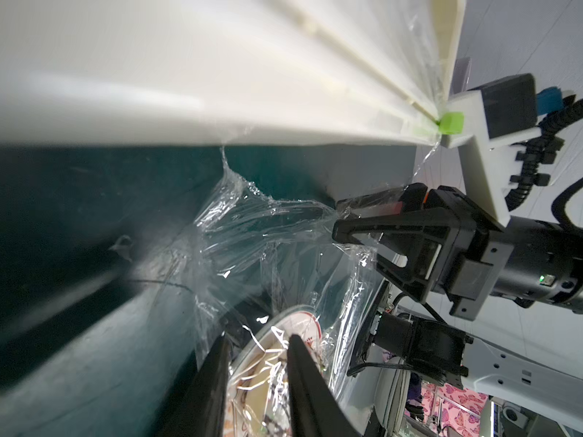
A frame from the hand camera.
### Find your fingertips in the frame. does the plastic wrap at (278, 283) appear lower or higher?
In the frame, the plastic wrap at (278, 283) appears higher than the fingertips.

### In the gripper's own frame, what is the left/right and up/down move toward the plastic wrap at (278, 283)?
The gripper should go 1.4 cm to the right and 3.7 cm down.

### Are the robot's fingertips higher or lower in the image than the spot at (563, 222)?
In the image, the robot's fingertips appear lower than the spot at (563, 222).

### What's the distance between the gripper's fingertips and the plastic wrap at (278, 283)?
8.7 cm from the fingertips.

